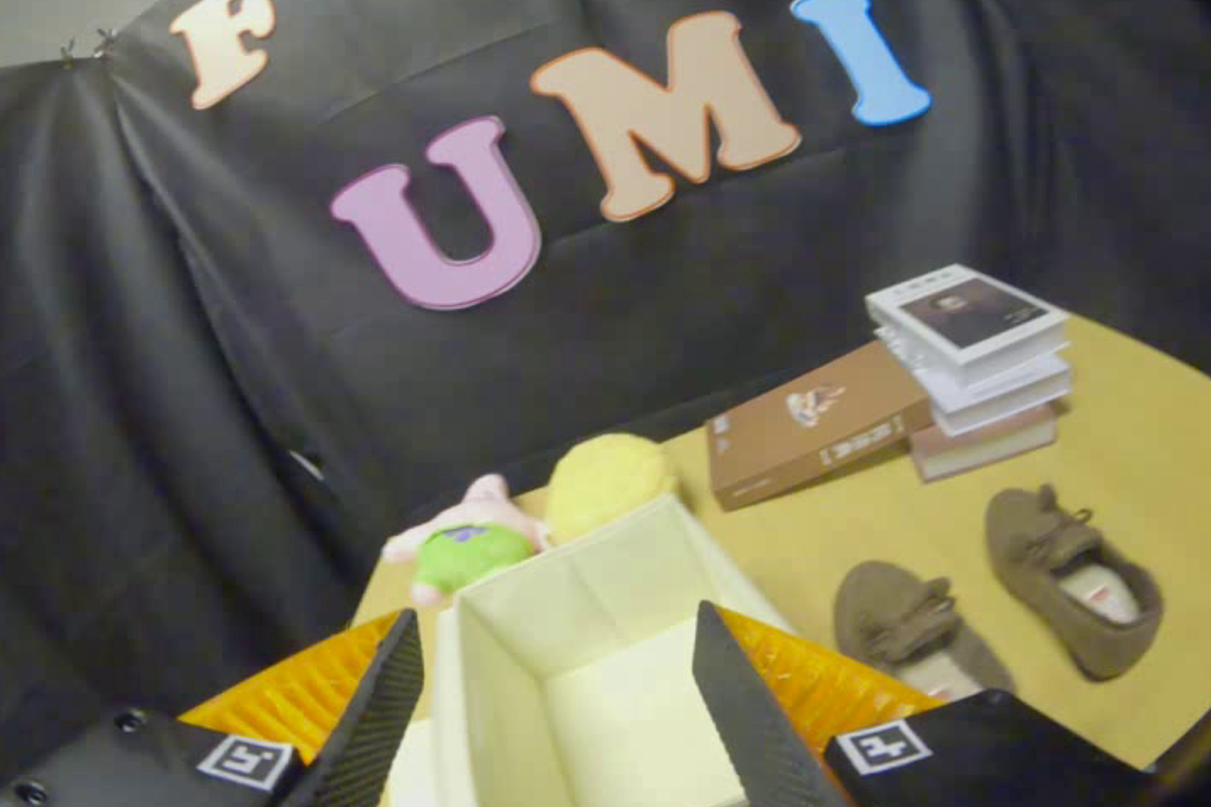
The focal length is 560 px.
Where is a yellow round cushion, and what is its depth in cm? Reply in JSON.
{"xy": [611, 477], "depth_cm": 61.4}
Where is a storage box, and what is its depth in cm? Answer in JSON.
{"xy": [853, 409], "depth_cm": 57.0}
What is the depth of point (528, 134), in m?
0.765
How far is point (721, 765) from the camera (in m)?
0.301
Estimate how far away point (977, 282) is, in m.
0.614
